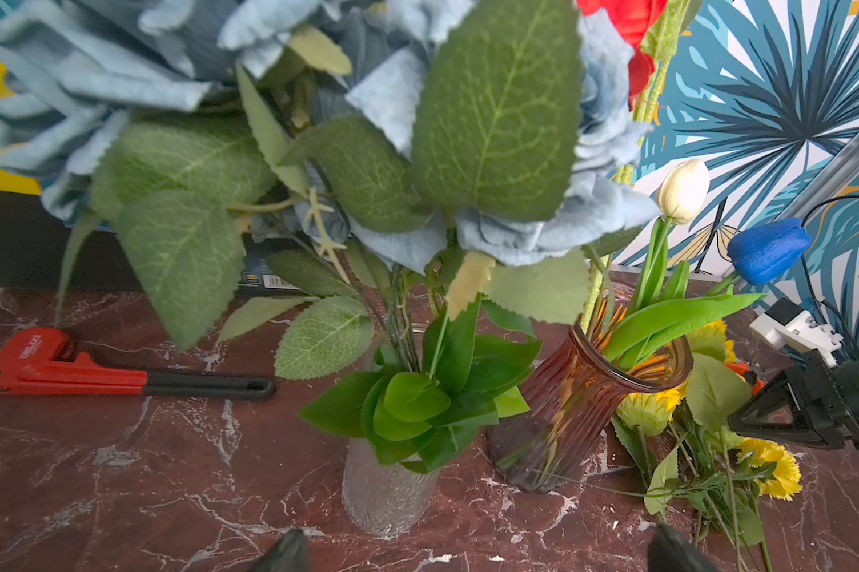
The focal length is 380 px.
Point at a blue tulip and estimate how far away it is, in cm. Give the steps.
Pixel: (767, 248)
Edge pixels: (760, 225), (782, 274)
Size in pixels = √((782 - 760)² + (274 - 225)²) = 54 px
True size ≈ 3.2 cm
Depth = focal length × true size / size in pixels = 380 × 3.2 / 54 = 22.5 cm
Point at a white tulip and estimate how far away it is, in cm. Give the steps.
Pixel: (683, 193)
Edge pixels: (666, 177), (704, 202)
Size in pixels = √((704 - 666)² + (202 - 177)²) = 45 px
True size ≈ 3.3 cm
Depth = focal length × true size / size in pixels = 380 × 3.3 / 45 = 27.9 cm
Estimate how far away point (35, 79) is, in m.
0.11
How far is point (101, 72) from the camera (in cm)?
9.6
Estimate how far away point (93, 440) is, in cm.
33.1
